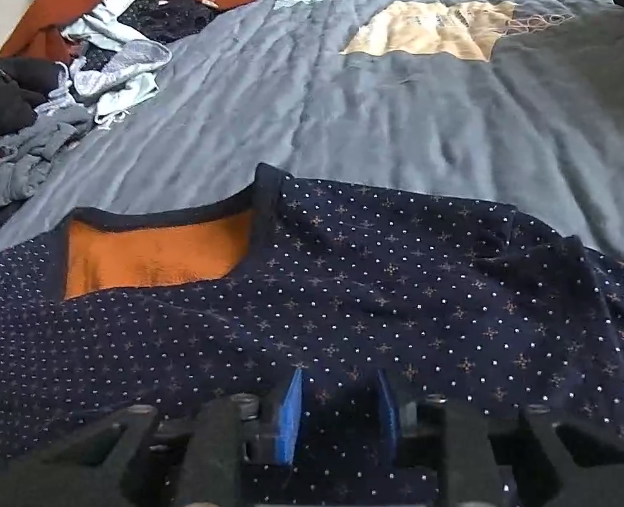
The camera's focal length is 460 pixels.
Prompt: Is pixel (481, 118) nearer to the point the photo was taken from than pixel (282, 69)?
Response: Yes

Prompt: Is pixel (293, 14) nearer to the point the photo was taken from than pixel (5, 362)?
Response: No

Prompt: Is pixel (129, 238) nearer to the point the photo was taken from than pixel (579, 146)?
Response: No

Prompt: depth of pixel (217, 236)
(Unit: cm) Digits only.
Response: 28

Prompt: I'm wondering how far pixel (129, 238) is from pixel (481, 118). (Unit: cm) Digits only.
Response: 26

